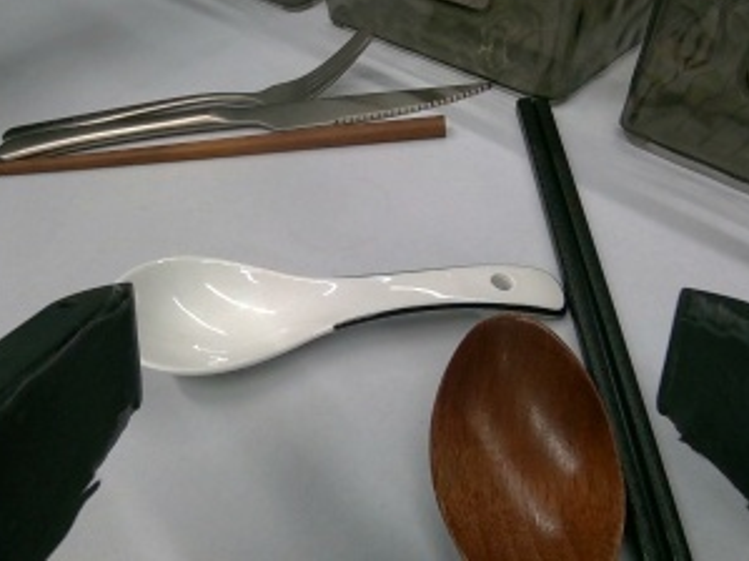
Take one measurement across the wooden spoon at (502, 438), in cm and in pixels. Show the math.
Physical span ≈ 4.0 cm
Edge pixels: (432, 438), (609, 438)
Span in pixels = 609 - 432 = 177 px
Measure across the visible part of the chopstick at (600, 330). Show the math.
Physical span ≈ 1.1 cm
Edge pixels: (578, 337), (617, 325)
Span in pixels = √((617 - 578)² + (337 - 325)²) = 41 px
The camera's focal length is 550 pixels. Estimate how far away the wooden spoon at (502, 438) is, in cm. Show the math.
Depth = focal length · physical span / span in pixels = 550 · 4.0 / 177 = 12.4 cm
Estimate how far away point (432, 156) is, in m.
0.216
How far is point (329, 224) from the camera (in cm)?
19.9
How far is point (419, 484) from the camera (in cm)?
13.2
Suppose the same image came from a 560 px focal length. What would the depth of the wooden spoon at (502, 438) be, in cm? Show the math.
Depth = focal length · physical span / span in pixels = 560 · 4.0 / 177 = 12.7 cm
